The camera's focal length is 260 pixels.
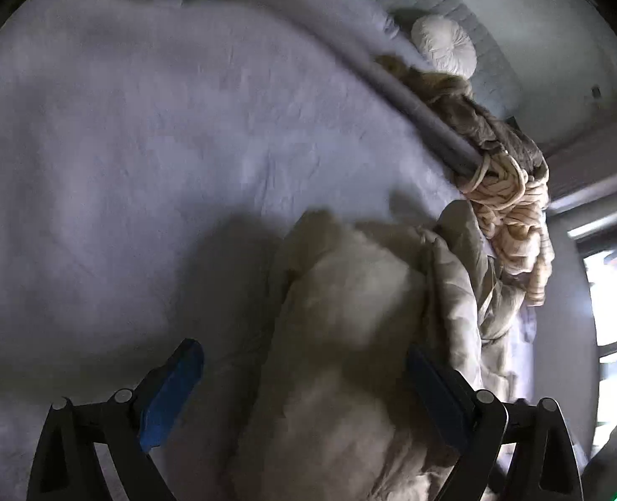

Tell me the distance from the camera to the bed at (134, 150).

114 mm.

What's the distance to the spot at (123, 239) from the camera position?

102 mm.

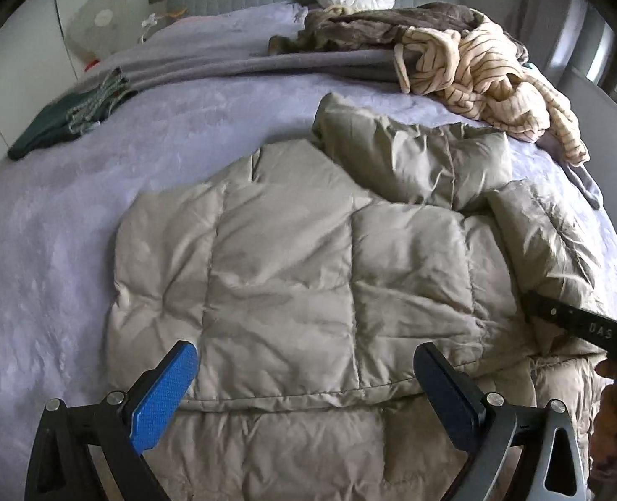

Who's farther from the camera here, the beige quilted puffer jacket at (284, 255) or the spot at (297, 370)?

The beige quilted puffer jacket at (284, 255).

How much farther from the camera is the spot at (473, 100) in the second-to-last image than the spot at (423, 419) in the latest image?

240 mm.

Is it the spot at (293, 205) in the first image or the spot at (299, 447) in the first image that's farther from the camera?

The spot at (293, 205) in the first image.

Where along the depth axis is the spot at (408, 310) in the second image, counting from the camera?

156 mm.

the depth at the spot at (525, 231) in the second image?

179 mm.

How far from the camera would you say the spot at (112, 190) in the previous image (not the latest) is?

103 mm.

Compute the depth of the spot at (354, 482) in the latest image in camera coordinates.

103 mm.

